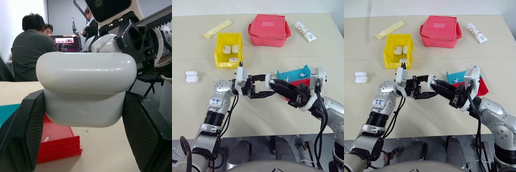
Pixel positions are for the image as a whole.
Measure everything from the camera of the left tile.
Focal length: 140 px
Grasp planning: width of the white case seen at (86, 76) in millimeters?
About 50 millimetres
